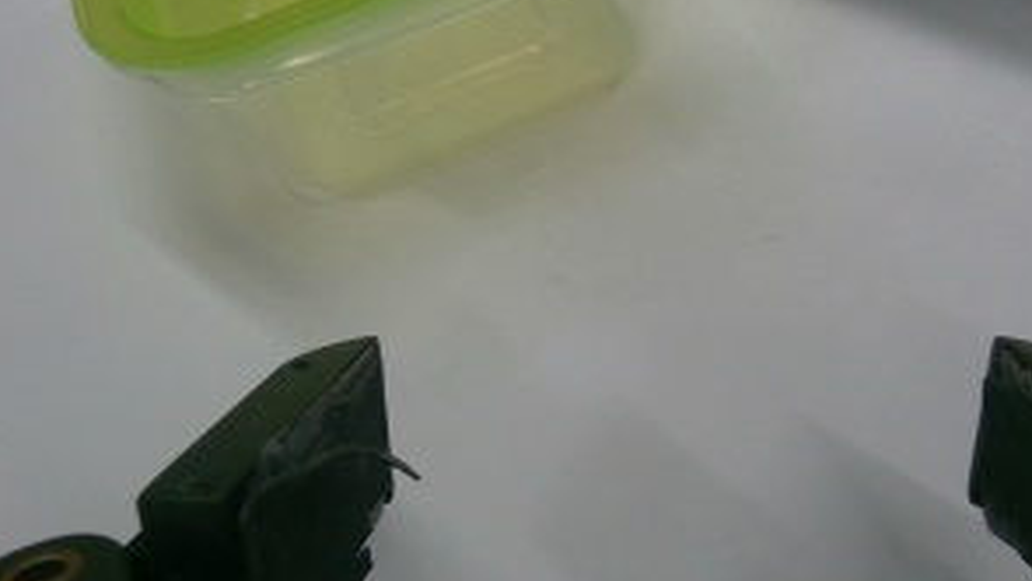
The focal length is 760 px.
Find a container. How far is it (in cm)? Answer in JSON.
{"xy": [376, 33], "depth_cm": 12.0}
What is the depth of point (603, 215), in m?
0.153
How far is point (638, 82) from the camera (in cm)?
17.0
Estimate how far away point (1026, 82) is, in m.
0.159
